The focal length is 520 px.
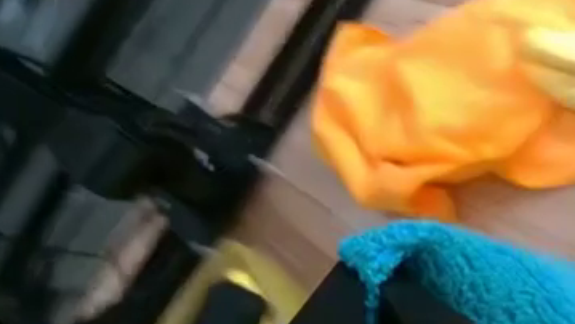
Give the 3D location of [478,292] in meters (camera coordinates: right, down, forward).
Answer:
(0.037, 0.026, 0.098)

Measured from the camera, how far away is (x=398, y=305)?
0.261ft

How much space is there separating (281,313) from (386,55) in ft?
0.788

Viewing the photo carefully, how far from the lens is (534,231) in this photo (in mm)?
328

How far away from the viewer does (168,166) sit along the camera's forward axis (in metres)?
0.502

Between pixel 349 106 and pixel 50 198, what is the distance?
58.2 cm

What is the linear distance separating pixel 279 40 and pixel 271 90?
0.239 ft

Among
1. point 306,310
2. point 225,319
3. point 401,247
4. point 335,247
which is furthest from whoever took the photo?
point 335,247

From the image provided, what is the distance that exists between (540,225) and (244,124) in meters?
0.339

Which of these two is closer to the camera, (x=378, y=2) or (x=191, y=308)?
(x=191, y=308)

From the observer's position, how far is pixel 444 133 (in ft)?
1.250

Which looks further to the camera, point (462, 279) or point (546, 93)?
point (546, 93)

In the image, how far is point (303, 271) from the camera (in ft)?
1.487

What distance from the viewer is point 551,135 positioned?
339 millimetres

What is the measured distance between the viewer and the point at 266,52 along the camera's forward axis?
2.108 ft

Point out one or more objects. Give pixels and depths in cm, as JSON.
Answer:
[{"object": "orange towel", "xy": [455, 111], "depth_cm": 38.4}]

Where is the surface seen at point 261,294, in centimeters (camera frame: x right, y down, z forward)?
(-1.9, 10.1, 39.4)

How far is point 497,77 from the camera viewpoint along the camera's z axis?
376mm
